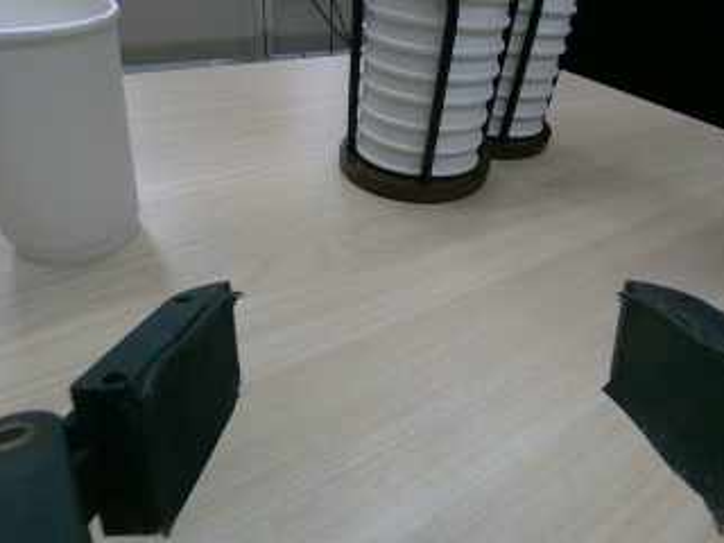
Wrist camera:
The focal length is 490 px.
The z-distance from the camera to the spot at (564, 521) is 0.156 meters.
Taking depth into account, the spot at (109, 268) and the cup at (32, 125) are 0.074 meters apart.
The distance from the camera to the spot at (369, 197) is 0.316 meters.
The distance from the camera to the spot at (381, 46) is 0.282 meters.
